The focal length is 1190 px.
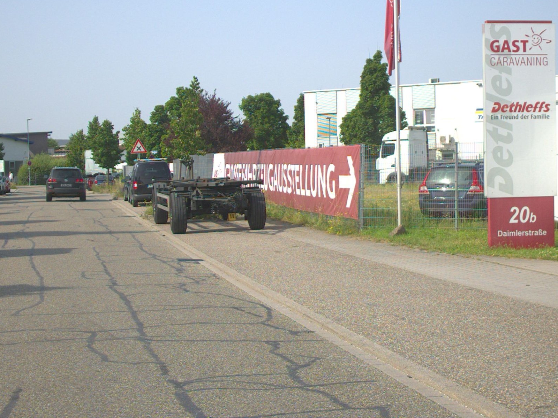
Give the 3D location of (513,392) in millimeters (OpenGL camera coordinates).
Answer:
(1665, -1289, -8470)

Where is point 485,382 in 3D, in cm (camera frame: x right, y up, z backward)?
(153, -128, -885)

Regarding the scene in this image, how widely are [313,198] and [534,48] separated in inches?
502

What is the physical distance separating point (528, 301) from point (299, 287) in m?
3.94

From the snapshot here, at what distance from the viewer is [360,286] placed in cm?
1626

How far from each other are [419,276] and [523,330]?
574 centimetres

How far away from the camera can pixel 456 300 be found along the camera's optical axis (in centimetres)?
1410

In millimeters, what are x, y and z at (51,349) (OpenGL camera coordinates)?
(-2085, -1284, -10947)

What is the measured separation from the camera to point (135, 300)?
1549 centimetres

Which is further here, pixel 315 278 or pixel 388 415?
pixel 315 278

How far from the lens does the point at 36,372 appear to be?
963cm

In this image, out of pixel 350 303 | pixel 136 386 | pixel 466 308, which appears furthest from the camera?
pixel 350 303

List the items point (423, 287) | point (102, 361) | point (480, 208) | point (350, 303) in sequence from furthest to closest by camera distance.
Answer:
point (480, 208), point (423, 287), point (350, 303), point (102, 361)

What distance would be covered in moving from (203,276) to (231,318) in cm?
567

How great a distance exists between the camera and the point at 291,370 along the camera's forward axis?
988cm

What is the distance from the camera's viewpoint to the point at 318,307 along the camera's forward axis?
46.8ft

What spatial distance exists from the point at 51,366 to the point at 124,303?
4991 mm

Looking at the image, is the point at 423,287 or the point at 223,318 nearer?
the point at 223,318

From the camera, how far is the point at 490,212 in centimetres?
2533

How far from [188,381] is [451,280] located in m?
7.77

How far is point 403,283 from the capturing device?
1620 cm

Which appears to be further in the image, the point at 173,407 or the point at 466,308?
the point at 466,308

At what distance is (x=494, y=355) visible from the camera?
10007mm
